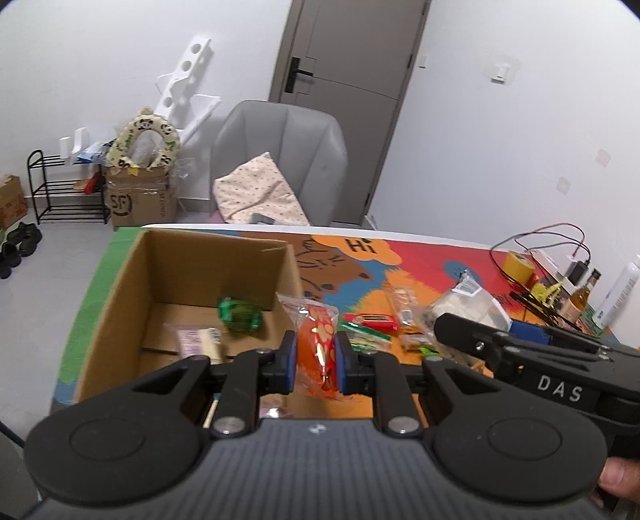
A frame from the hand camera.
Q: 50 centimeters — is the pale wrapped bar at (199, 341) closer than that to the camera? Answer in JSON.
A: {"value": true}
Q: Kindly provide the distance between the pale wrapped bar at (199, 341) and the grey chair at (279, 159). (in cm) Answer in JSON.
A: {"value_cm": 87.9}
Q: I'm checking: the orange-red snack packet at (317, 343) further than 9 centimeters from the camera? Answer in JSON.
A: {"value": true}
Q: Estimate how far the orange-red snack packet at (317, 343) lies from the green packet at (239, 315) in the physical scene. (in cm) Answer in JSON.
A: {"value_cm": 16.6}
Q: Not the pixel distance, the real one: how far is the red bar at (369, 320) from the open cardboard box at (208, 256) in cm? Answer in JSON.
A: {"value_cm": 20.0}
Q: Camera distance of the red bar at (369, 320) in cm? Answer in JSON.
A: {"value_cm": 35.2}
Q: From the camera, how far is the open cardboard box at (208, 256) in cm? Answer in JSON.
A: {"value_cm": 28.6}
